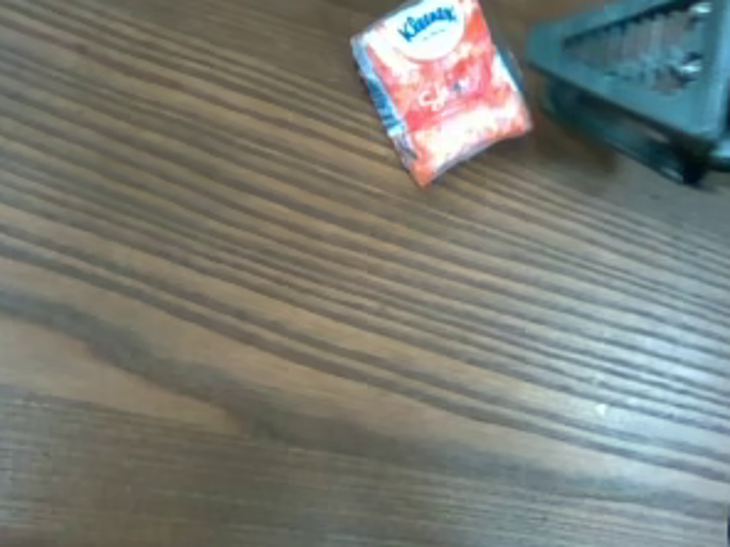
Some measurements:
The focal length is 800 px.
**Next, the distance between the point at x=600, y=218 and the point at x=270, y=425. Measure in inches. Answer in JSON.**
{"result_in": 7.2}

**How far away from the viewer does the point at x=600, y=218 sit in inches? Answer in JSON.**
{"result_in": 15.2}

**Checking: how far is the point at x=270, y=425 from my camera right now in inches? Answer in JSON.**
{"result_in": 13.4}

